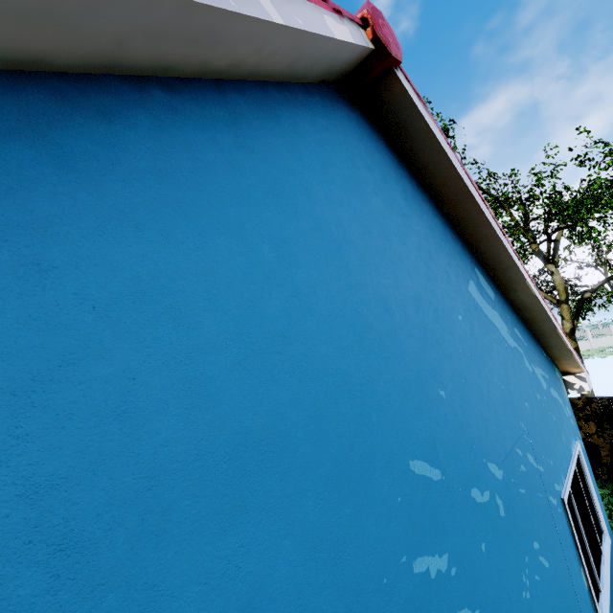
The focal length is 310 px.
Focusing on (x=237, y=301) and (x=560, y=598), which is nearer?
(x=237, y=301)

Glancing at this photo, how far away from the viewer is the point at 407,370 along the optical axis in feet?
5.98

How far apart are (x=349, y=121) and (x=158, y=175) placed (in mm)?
1595

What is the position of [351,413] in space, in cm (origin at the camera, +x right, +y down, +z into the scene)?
(21, 49, 139)

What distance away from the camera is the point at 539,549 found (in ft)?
8.40

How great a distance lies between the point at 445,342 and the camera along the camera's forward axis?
2.31m

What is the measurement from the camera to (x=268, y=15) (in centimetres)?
120

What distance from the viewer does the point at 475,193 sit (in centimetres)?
291

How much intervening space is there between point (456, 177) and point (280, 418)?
2.66 meters

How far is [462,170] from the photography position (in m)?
2.78

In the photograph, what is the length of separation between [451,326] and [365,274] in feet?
3.71

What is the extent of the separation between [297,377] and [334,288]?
0.52 meters

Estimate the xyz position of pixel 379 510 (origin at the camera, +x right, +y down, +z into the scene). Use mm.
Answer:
(325, 906, 1357)

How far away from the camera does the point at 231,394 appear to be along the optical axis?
1.01 meters

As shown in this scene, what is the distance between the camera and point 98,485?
0.72 meters

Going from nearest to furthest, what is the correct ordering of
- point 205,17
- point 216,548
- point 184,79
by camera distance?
point 216,548
point 205,17
point 184,79

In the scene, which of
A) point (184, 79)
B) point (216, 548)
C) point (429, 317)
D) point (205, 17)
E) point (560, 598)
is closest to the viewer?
point (216, 548)

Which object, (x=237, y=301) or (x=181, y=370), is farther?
(x=237, y=301)

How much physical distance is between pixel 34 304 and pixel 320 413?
99 centimetres

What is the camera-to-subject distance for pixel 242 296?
1144 millimetres

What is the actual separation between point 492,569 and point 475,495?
1.39 feet

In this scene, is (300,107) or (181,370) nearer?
(181,370)

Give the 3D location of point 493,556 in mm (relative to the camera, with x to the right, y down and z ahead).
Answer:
(1210, 1612, 1980)
